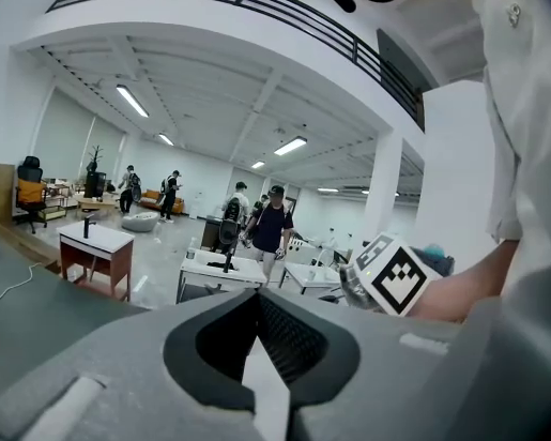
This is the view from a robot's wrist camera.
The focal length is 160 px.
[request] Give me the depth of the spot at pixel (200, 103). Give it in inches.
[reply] 93.8 in
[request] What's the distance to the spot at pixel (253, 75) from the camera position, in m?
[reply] 1.582 m
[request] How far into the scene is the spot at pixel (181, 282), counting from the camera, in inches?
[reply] 44.2 in
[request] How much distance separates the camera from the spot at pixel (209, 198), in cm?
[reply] 497.7 cm
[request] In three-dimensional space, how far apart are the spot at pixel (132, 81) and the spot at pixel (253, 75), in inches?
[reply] 82.6 in
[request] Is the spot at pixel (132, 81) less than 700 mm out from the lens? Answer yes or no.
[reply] no
